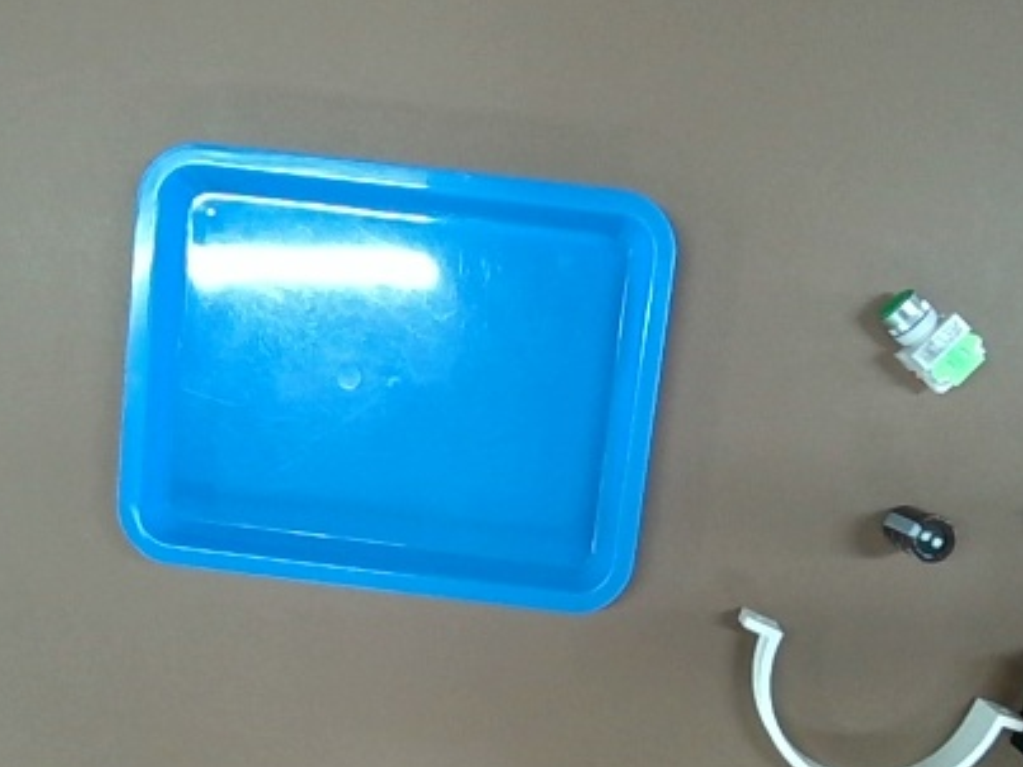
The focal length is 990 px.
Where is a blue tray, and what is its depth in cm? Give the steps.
Location: (394, 369)
Edge pixels: (128, 349), (653, 407)
Size in the image = √((653 - 128)² + (407 - 349)²) = 528 px
True size ≈ 33.2 cm
Distance = focal length · true size / size in the image = 990 · 33.2 / 528 = 62.2 cm
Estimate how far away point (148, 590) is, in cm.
66.7
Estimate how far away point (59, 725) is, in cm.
68.2
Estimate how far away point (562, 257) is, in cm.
62.9
